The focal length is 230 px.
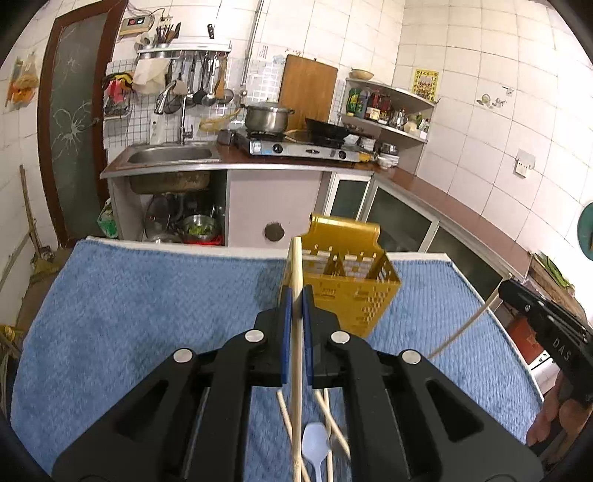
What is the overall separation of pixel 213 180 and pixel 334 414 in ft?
4.069

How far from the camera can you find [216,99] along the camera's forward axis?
3.800 ft

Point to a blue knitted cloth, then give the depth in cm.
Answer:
(148, 315), 29.4 cm

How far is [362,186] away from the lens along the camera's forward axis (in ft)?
4.686

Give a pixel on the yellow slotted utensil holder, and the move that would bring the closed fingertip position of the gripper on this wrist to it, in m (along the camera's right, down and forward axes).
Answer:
(352, 296), offset (0.074, 0.044, 0.158)

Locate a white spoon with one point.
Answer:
(315,441)

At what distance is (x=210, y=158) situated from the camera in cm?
100.6

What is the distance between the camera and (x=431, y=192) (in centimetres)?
132.8

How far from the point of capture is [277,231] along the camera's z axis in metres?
1.399

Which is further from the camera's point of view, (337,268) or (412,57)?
(412,57)

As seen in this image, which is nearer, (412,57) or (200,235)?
(200,235)

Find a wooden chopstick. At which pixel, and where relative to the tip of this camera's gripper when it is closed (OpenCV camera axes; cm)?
[296,259], offset (0.0, -2.1, 0.6)

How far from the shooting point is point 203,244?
47.53 inches

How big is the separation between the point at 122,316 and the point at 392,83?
95.58 inches

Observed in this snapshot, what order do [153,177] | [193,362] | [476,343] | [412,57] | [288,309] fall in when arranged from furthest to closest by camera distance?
[412,57]
[153,177]
[476,343]
[288,309]
[193,362]

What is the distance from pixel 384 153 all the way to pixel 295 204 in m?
0.989

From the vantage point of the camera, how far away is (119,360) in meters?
0.214

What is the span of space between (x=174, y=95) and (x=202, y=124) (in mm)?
279

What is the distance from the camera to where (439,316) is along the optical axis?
415mm

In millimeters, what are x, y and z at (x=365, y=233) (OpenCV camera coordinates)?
(102, -4, 327)

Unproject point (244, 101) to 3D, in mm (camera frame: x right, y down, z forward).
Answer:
(-338, -886, 1294)
